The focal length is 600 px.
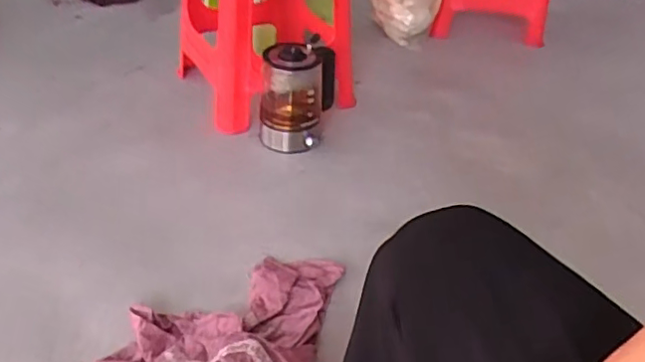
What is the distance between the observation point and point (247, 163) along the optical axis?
4.074 ft

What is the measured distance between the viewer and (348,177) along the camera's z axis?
121.9cm

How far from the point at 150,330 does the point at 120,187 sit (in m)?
0.446

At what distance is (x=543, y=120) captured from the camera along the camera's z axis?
55.61 inches

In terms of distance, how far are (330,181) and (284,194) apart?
0.097 metres

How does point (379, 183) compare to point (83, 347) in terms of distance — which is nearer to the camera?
point (83, 347)

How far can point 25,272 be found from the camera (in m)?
0.914

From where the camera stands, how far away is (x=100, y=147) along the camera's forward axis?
1.234m

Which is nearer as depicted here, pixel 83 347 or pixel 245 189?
pixel 83 347

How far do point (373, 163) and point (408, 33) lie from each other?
0.620 metres

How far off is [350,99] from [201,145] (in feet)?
1.205

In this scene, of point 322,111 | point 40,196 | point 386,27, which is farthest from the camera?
point 386,27

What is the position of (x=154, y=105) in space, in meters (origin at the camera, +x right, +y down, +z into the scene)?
(-0.364, -0.163, 1.295)

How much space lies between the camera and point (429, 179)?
50.76 inches

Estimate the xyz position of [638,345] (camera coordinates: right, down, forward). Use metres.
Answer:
(0.147, 0.076, 0.276)

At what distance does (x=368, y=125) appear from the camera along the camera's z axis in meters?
1.346

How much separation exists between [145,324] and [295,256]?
0.936 ft

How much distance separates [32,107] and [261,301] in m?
0.696

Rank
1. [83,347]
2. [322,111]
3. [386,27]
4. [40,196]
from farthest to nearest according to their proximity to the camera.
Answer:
[386,27]
[322,111]
[40,196]
[83,347]

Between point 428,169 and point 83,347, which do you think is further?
point 428,169

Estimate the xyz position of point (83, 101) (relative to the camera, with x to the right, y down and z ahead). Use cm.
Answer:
(-50.8, -16.8, 126.4)

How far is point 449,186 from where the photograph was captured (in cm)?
129.8

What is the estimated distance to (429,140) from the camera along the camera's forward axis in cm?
134.4
